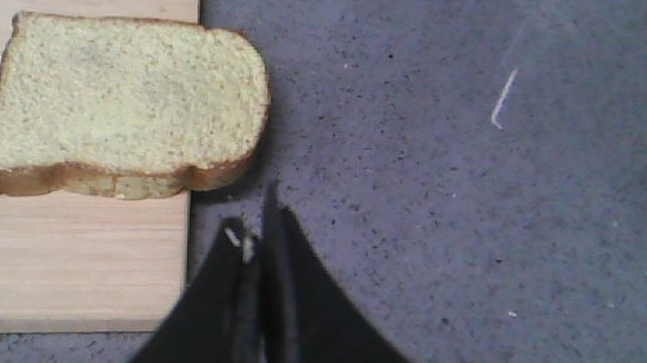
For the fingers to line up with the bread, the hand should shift 67 millimetres left.
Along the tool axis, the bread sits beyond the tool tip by 201 millimetres.
